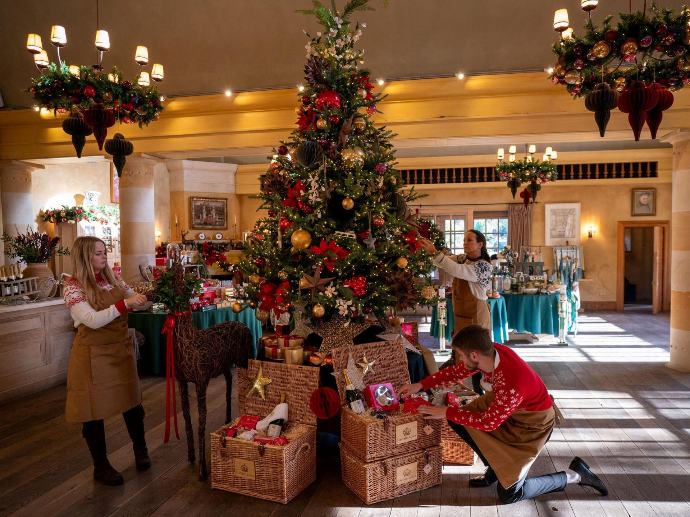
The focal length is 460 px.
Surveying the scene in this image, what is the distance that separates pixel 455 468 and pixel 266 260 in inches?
80.0

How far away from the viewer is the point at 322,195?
3325 mm

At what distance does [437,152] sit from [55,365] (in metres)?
9.01

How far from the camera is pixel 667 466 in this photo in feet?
10.3

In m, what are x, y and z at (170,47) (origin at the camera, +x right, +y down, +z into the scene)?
(-2.39, -2.91, 6.38)

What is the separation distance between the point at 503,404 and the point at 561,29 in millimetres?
2459

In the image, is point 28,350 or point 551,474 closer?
point 551,474

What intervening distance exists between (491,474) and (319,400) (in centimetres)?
122

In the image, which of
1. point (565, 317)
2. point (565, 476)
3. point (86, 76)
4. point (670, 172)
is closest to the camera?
point (565, 476)

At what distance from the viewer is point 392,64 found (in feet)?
19.6

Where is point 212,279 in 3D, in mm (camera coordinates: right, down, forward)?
(-1935, 305, 6787)

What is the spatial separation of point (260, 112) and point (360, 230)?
4220 millimetres

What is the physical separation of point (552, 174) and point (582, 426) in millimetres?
5320

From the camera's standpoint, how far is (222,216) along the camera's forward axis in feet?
38.3

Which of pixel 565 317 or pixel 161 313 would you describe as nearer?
pixel 161 313

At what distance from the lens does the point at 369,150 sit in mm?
3450

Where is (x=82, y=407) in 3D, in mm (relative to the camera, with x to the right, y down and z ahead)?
(-1642, 936, 2938)

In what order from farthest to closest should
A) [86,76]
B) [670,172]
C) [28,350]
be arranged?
[670,172], [28,350], [86,76]

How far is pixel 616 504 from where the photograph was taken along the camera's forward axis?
8.87ft

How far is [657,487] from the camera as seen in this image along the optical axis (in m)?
2.87

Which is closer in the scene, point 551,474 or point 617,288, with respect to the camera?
point 551,474

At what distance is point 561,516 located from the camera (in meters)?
2.61

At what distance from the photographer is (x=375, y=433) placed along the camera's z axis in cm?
270
